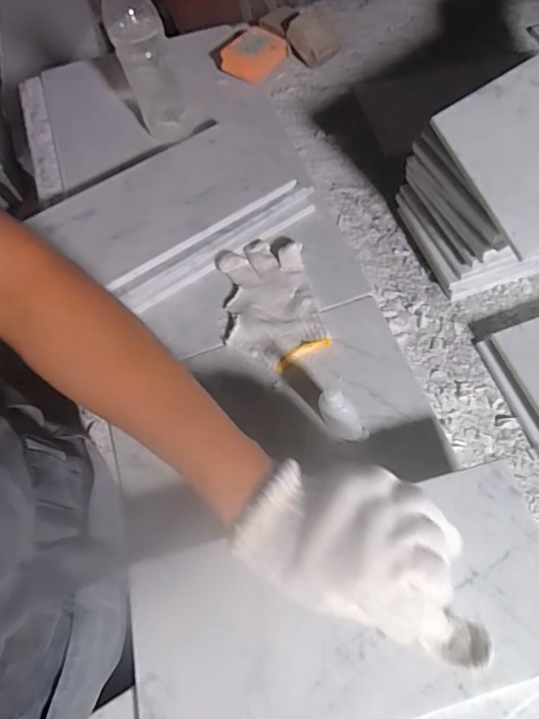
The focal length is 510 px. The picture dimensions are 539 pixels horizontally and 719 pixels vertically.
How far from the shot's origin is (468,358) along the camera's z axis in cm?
52.9

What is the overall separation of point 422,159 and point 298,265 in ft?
0.580

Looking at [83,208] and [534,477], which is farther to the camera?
[83,208]

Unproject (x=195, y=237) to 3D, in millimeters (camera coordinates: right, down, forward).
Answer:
(-76, -136, 615)

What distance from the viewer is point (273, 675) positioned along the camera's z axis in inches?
13.65

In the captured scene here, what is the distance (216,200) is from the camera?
25.13 inches

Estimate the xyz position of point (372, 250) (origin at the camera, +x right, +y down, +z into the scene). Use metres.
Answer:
(0.131, -0.131, 0.623)

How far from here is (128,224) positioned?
0.659m

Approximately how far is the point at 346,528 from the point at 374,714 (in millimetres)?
141

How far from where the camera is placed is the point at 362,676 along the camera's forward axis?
0.334 metres

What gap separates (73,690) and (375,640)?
190mm

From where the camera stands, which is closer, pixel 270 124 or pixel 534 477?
pixel 534 477

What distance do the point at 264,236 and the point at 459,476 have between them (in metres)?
0.379

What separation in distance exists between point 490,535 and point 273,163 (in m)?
0.525

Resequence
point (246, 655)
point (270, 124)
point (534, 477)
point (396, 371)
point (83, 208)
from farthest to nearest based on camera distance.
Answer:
1. point (270, 124)
2. point (83, 208)
3. point (396, 371)
4. point (534, 477)
5. point (246, 655)

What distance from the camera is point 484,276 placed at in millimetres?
546

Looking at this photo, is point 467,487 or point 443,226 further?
point 443,226

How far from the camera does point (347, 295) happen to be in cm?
58.6

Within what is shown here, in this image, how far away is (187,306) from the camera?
24.18 inches

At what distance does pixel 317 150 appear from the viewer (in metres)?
0.730

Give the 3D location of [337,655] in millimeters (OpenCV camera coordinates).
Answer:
(49, 206, 344)

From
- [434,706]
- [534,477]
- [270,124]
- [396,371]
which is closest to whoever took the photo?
[434,706]

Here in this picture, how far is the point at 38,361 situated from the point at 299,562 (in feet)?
0.650
